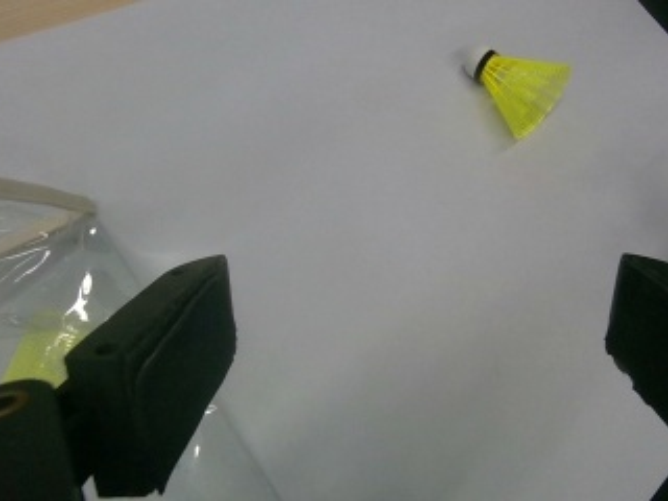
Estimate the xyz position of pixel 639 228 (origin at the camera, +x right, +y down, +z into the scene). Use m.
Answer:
(0.261, -0.019, 0.362)

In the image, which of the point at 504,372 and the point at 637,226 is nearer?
the point at 504,372

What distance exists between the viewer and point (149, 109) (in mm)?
320

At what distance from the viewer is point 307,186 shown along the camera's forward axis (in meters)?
0.322

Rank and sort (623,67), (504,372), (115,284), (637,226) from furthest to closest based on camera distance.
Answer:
(623,67)
(637,226)
(504,372)
(115,284)

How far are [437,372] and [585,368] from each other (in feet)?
0.382

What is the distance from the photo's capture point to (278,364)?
0.281 metres

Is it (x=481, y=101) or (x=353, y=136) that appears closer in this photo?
(x=353, y=136)

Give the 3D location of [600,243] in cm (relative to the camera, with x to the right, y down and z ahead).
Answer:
(21.7, -0.6, 35.0)

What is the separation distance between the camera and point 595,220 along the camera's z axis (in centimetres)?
35.6

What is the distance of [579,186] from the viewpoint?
0.364 meters

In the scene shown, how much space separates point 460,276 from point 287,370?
0.137 metres

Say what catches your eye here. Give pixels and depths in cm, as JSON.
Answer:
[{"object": "loose yellow shuttlecock", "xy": [525, 88], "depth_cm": 33.1}]

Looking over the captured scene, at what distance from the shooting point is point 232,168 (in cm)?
31.8

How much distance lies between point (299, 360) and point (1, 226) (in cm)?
18.7

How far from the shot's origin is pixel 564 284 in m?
0.332

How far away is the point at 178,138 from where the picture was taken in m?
0.317

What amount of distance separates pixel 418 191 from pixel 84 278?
22.5cm
